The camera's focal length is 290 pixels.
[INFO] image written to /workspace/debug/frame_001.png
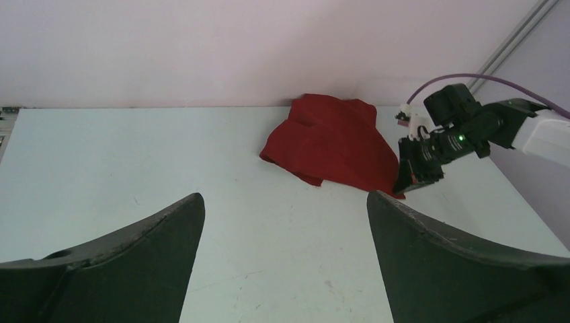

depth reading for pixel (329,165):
60.3 cm.
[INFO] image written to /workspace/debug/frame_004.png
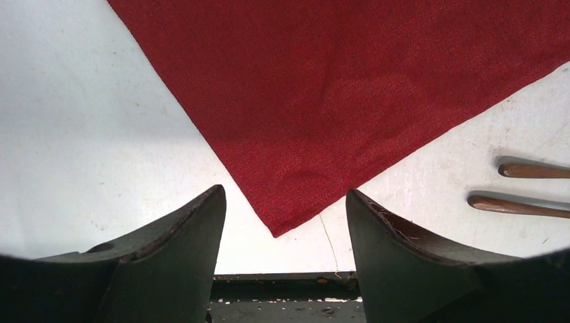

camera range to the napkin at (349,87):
20.9 cm.
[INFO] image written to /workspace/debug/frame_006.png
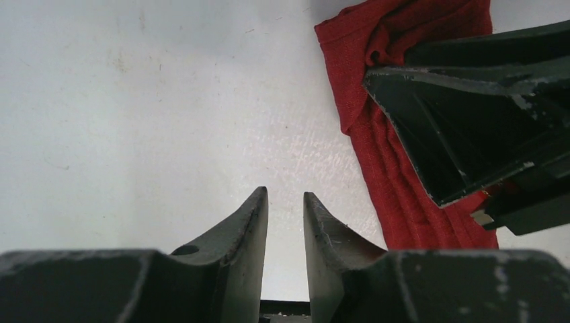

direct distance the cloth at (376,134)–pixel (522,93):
10.8 cm.
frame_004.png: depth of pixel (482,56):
20.6 cm.
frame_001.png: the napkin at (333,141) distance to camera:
61.2 cm.
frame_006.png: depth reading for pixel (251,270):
8.8 cm.
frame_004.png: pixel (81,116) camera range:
20.8 cm.
